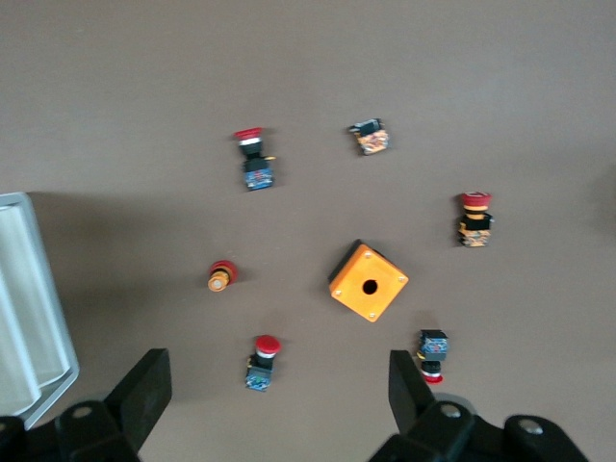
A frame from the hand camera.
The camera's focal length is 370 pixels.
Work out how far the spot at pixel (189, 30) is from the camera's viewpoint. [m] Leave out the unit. 0.470
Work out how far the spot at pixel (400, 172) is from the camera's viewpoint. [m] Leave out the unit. 0.525
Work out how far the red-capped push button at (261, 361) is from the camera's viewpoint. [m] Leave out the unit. 0.554
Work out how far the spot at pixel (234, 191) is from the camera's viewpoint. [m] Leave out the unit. 0.519
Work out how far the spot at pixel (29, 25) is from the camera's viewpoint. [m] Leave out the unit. 0.460
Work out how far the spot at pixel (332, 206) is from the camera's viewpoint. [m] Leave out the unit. 0.531
